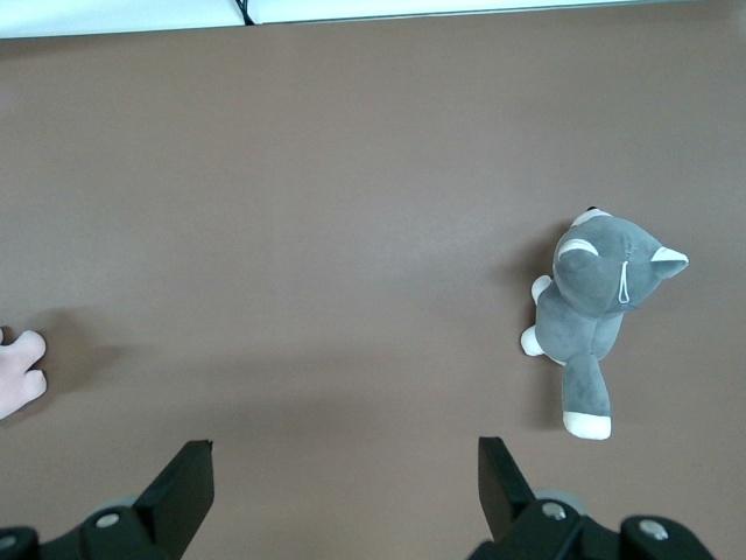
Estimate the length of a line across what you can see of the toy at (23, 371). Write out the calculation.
Actual size ≈ 9.7 cm
Edge pixels: (23, 333), (23, 405)
Size in the image = 405 - 333 = 72 px
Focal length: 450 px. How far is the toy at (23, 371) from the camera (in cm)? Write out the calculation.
Distance = focal length * actual size / size in the image = 450 * 9.7 / 72 = 60.6 cm
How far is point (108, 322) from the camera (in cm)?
63.2
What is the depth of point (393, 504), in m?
0.632
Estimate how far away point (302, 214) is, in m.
0.632
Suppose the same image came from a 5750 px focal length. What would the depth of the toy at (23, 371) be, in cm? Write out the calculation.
Distance = focal length * actual size / size in the image = 5750 * 9.7 / 72 = 774.7 cm
